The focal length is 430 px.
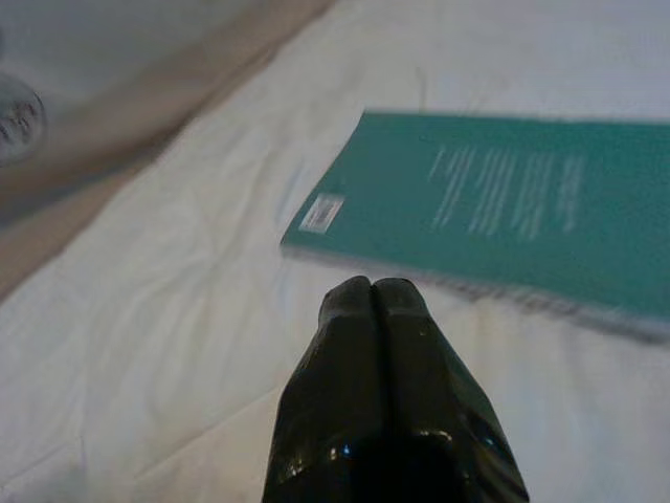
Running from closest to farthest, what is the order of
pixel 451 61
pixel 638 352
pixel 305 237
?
pixel 638 352 < pixel 305 237 < pixel 451 61

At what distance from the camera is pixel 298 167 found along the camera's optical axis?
1.171 ft

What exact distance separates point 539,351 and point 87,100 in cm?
49.9

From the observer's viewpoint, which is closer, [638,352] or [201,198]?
[638,352]

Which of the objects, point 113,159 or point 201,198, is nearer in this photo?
point 201,198

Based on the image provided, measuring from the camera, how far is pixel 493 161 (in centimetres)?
29.1

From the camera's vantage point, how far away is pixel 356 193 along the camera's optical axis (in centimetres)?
30.1

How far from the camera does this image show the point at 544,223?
23.8 centimetres

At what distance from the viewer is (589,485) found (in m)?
0.152

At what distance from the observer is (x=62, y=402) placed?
23.3cm

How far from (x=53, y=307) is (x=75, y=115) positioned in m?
0.250

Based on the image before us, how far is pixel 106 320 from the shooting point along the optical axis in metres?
0.270

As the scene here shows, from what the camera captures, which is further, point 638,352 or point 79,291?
point 79,291

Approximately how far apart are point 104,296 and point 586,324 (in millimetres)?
289

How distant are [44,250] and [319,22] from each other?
0.591 meters

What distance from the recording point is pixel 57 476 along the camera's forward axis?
0.208m

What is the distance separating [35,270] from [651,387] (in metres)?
0.403

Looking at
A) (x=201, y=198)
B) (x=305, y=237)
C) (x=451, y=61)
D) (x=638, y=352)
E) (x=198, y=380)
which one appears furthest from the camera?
(x=451, y=61)

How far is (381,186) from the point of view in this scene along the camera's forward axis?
300 millimetres

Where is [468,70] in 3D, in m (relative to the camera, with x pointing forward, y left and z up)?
(0.434, -0.132, 0.185)

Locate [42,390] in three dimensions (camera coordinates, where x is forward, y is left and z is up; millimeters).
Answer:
(241, 168, -78)

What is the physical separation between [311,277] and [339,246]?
0.090 feet

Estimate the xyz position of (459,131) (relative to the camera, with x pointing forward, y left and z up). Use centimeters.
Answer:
(33.2, -9.3, 9.4)
